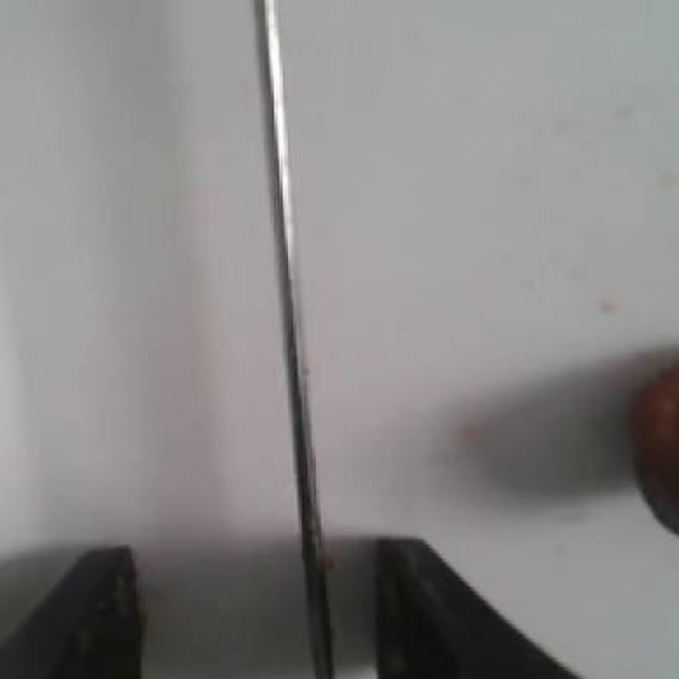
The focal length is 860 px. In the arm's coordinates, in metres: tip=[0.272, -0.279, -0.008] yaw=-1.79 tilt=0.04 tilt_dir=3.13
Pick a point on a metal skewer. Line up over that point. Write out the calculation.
Metal skewer: at (313, 557)
Where the gripper would land: (254, 598)
Offset right in the image ≈ 0.008 m
Offset up in the image ≈ 0.007 m
Image right, in the arm's axes = (cos(yaw), sin(yaw)) = (cos(-1.79), sin(-1.79)) = (-0.217, -0.976)
Image up, in the arm's axes = (-sin(yaw), cos(yaw)) = (0.976, -0.217)
Move = offset right × image right + offset up × image up = 0.008 × (-0.217, -0.976) + 0.007 × (0.976, -0.217) = (0.005, -0.009) m
Goal = tip + move = (0.272, -0.279) + (0.005, -0.009) = (0.277, -0.288) m
Length of the move = √(0.005² + (-0.009)²) = 0.010 m
Lined up before the move (within 0.02 m)? 0.010 < 0.02, so yes
